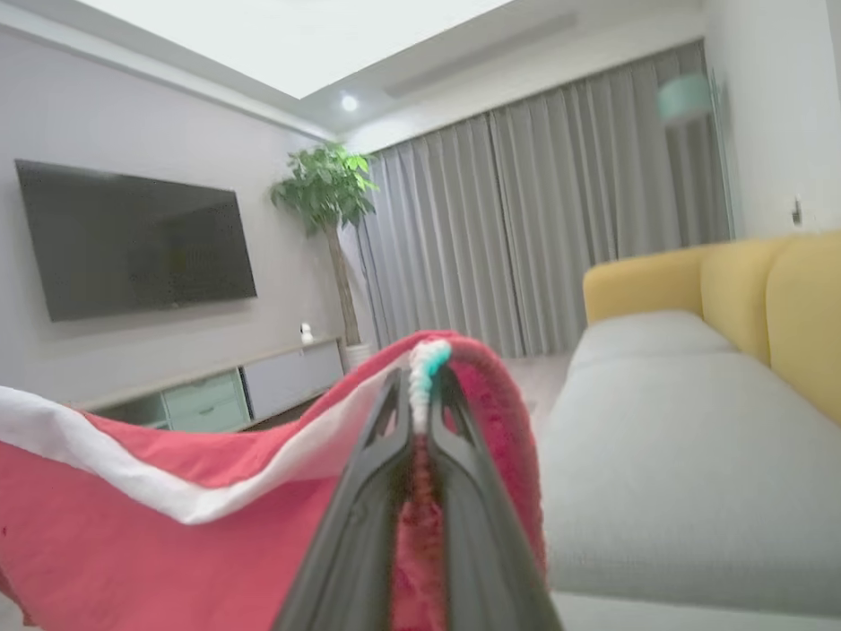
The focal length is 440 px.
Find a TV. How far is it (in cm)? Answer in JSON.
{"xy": [134, 236], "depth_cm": 228.3}
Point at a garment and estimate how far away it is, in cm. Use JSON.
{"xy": [138, 515], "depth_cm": 16.6}
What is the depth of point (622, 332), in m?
1.981
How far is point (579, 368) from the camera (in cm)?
151.4
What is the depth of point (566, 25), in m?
3.055
